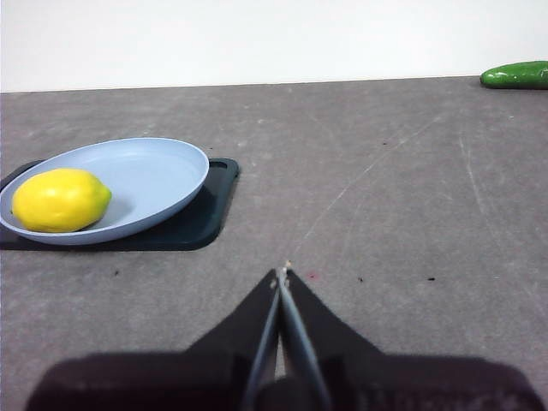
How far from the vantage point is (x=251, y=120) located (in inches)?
23.38

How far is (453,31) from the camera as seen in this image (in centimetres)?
68.4

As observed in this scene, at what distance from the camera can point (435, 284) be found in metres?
0.29

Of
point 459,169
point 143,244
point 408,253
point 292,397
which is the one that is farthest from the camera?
point 459,169

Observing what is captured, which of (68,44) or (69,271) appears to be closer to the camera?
(69,271)

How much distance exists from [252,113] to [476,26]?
42.4 cm

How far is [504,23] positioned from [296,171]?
0.51 metres

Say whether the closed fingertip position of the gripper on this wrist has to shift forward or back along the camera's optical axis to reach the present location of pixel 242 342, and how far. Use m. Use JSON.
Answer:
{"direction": "back", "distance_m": 0.040}

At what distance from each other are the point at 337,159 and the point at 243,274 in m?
0.22

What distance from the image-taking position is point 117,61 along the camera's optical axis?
2.474ft

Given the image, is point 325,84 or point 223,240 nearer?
point 223,240

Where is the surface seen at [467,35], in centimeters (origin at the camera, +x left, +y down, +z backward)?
(-32.9, -29.9, -68.5)

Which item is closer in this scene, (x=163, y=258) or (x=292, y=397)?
(x=292, y=397)

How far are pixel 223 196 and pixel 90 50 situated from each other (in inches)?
21.62

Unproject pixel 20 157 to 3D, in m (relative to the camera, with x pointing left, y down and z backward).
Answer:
(0.352, -0.064, -0.524)

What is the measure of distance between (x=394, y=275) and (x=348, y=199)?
0.370 feet

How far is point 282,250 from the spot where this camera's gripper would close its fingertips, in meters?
0.21

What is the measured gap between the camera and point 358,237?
338 millimetres

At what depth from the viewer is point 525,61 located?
2.290 feet

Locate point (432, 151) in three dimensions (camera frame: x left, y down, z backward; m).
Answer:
(-0.184, -0.064, -0.469)

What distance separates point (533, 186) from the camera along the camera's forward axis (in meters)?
0.39

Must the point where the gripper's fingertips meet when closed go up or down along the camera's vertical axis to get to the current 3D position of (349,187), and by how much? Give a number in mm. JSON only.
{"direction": "up", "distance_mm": 47}

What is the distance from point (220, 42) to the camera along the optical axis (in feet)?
2.37

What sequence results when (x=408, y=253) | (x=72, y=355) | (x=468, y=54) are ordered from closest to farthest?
(x=72, y=355) → (x=408, y=253) → (x=468, y=54)

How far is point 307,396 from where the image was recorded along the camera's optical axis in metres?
0.09

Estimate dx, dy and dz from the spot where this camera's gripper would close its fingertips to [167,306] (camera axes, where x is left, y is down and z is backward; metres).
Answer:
(0.084, 0.045, -0.162)

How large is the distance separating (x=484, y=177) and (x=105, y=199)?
378 mm
